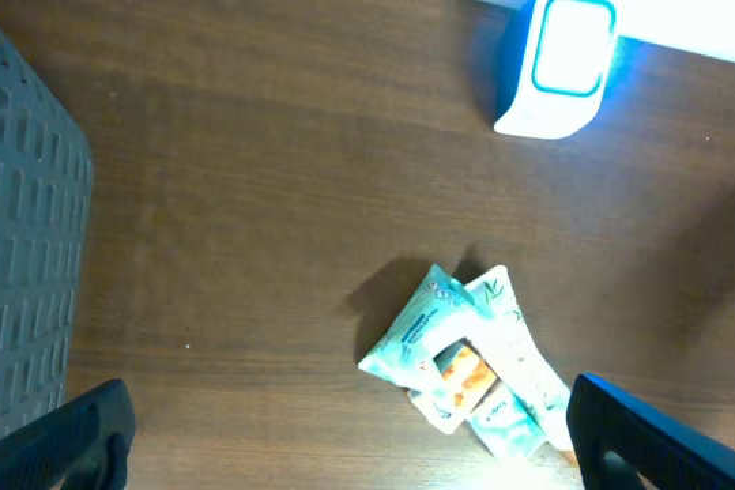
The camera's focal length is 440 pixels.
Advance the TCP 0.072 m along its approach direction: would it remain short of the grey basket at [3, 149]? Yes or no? yes
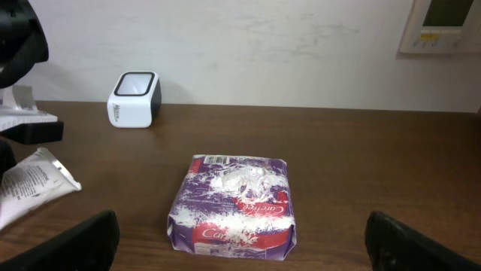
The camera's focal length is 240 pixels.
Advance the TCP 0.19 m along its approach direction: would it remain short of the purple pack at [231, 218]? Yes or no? no
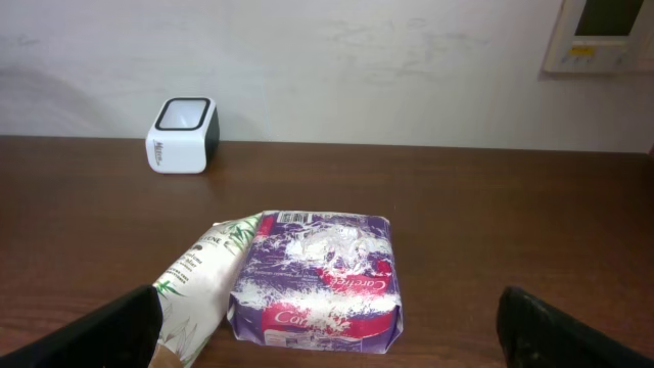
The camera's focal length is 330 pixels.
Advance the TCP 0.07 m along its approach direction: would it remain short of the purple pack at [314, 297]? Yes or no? yes
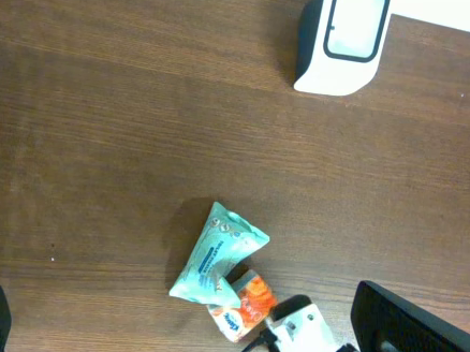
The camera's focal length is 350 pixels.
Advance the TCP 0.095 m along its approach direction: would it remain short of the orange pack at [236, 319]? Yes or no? yes
